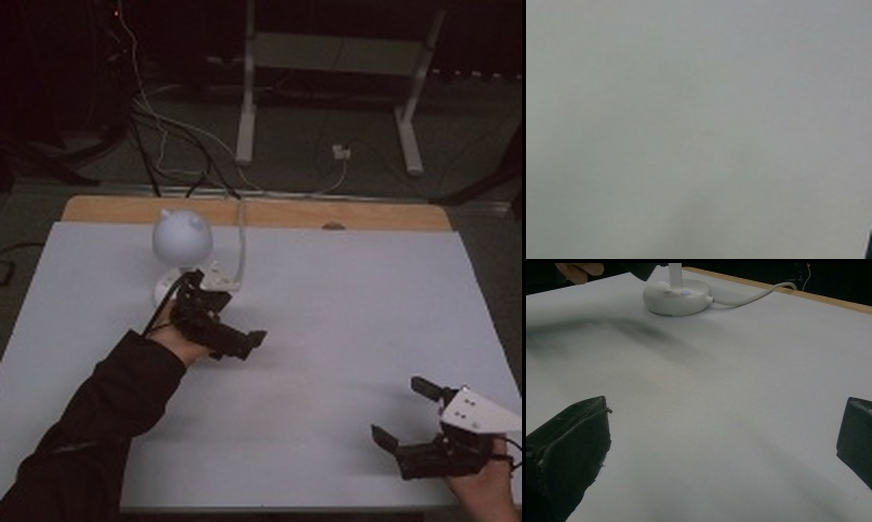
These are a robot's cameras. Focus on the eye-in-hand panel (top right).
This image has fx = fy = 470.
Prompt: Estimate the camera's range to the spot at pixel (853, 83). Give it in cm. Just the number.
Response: 27.1

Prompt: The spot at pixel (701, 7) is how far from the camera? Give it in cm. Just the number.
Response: 27.9

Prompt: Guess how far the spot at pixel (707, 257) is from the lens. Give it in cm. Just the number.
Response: 19.2

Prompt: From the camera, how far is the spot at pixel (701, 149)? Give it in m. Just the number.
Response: 0.222

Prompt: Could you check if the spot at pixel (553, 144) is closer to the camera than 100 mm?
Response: no

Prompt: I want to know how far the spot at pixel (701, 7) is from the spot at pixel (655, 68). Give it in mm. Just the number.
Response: 55

